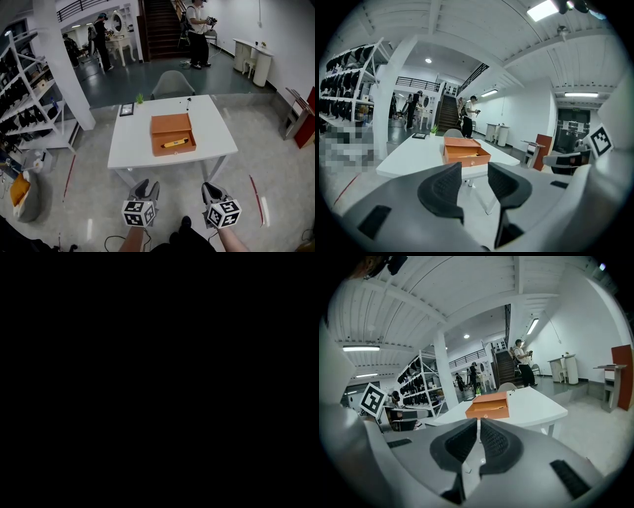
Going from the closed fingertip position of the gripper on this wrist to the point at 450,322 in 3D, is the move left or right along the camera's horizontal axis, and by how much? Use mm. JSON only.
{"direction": "left", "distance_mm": 774}

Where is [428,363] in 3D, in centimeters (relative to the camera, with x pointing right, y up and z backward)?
(-159.1, 59.7, -208.2)

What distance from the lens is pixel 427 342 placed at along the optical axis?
215.4 centimetres

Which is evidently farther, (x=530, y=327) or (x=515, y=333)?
(x=515, y=333)

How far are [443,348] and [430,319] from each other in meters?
0.98

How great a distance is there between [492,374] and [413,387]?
310.7 centimetres

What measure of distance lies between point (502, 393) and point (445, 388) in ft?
5.63

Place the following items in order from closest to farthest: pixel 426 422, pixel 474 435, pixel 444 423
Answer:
pixel 474 435, pixel 444 423, pixel 426 422

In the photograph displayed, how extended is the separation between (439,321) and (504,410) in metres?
2.50

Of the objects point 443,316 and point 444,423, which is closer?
point 444,423

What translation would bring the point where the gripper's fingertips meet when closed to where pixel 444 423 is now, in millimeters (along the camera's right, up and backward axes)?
(-216, -226, -325)

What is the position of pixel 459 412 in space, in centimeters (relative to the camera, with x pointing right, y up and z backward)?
(-15.0, -25.3, -59.1)

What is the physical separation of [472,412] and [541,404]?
40.8 cm

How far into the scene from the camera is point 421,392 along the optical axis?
62.28 inches

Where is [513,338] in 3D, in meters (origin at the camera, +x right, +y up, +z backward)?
(2.205, 2.635, -3.949)

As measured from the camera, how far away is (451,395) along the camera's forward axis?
1.96 meters

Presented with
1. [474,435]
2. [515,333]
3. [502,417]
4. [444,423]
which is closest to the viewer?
[474,435]

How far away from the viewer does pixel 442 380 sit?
190.1cm

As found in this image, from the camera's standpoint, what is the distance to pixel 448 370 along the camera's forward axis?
202.1 centimetres

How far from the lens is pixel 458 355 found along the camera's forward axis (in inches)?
314.35

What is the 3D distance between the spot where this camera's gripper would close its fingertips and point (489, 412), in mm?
293

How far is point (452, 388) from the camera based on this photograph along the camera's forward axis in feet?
6.67

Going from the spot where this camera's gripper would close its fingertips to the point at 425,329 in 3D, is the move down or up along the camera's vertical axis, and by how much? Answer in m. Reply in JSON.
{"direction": "up", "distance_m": 1.767}

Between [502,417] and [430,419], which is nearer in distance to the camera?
[502,417]

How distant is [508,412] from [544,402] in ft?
0.84

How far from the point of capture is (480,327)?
6.17m

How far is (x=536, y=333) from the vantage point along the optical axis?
9.108 feet
